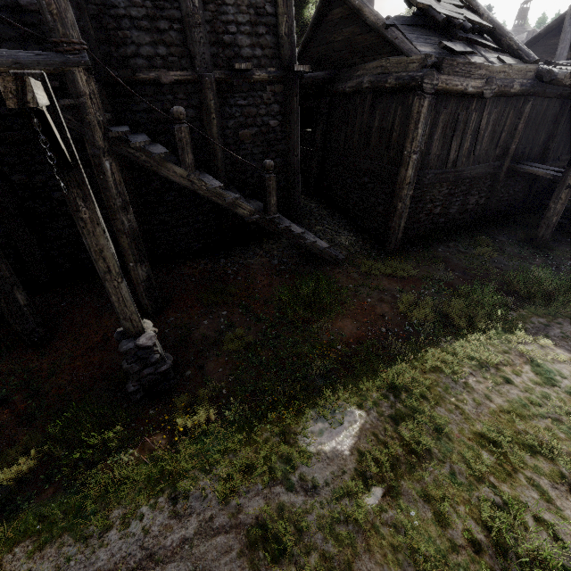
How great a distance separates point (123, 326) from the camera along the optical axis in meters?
4.61

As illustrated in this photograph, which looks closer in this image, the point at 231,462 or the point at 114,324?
the point at 231,462

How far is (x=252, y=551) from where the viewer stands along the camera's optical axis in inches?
132

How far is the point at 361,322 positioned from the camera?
7.06 metres

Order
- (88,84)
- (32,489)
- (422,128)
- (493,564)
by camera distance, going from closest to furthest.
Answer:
1. (493,564)
2. (32,489)
3. (88,84)
4. (422,128)

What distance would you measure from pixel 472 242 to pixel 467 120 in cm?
409

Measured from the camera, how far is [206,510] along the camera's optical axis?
12.0 ft

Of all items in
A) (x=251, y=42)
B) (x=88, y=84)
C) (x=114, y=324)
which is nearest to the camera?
(x=88, y=84)

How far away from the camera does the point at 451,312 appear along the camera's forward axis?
7.20 meters

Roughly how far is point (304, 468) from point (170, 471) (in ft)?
6.36

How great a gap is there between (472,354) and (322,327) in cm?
318

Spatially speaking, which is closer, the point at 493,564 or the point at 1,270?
the point at 493,564

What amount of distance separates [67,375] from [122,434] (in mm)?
2176

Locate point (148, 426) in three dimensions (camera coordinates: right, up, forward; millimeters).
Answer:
(-2292, -2351, 4777)

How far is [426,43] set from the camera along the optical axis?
8266mm

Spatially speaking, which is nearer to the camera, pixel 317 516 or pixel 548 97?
pixel 317 516

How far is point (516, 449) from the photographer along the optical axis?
4.34 metres

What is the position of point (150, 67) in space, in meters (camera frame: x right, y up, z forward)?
(-3.18, 5.13, 6.71)

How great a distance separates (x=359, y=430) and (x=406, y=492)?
98 cm

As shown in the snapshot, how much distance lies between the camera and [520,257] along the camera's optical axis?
31.5 feet

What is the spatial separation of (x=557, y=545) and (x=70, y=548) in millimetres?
5656

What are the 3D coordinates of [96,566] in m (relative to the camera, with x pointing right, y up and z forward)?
(-2.12, -3.16, 3.21)

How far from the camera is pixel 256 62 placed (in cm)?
763
